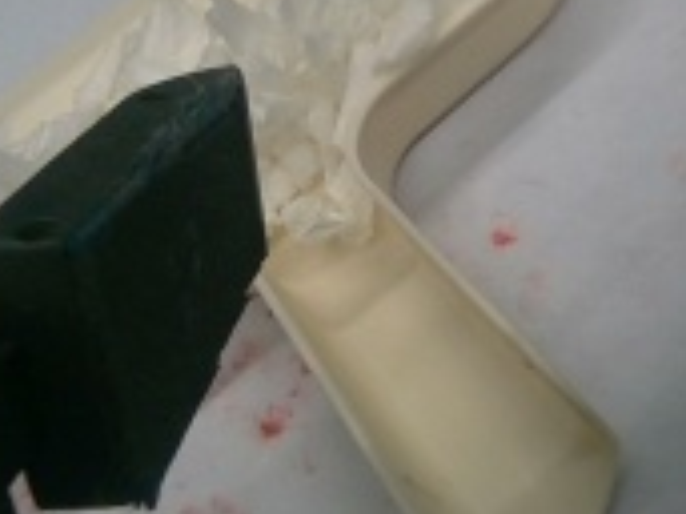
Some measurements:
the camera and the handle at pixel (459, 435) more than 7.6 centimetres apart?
yes
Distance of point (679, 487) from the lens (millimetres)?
around 121 millimetres
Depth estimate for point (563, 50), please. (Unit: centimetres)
around 16.5 centimetres
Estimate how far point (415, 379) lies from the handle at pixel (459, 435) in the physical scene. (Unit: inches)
around 0.5 inches
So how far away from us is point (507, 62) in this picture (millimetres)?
around 170 millimetres
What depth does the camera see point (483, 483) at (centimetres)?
around 13.5 centimetres
